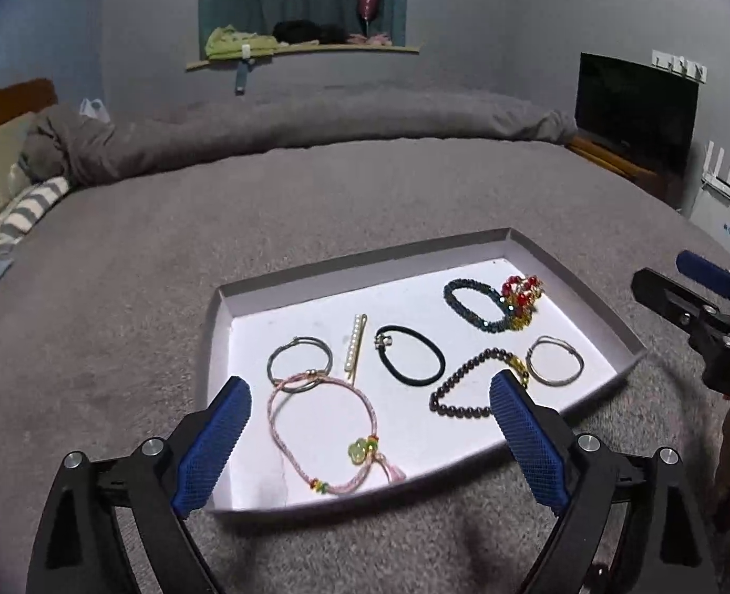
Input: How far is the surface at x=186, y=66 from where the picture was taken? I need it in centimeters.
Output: about 149.7 cm
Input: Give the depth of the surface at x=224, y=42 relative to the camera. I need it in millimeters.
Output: about 1490 mm
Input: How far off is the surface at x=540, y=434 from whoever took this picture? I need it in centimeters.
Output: about 7.3 cm
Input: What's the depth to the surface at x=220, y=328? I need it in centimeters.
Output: about 24.1 cm
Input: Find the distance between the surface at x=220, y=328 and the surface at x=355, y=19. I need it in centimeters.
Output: about 297.8 cm
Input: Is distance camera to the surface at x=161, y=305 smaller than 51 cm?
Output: yes
